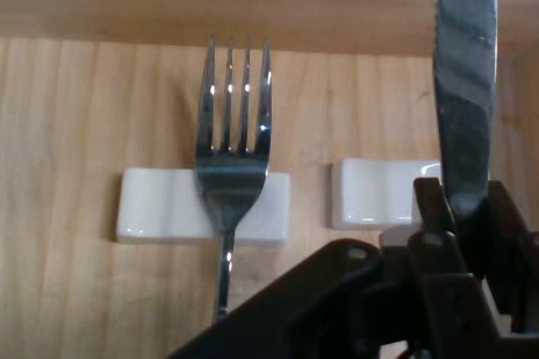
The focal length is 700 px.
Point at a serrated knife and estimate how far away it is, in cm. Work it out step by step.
Position in the image: (469, 49)
Opposite edges: (435, 32), (496, 33)
Apparent span = √((496 - 435)² + (33 - 32)²) = 61 px
Physical span ≈ 1.4 cm
Distance from the camera = focal length · physical span / apparent span = 700 · 1.4 / 61 = 16.1 cm
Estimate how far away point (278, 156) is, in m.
0.35
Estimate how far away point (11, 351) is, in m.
0.31
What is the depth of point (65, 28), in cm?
34.5
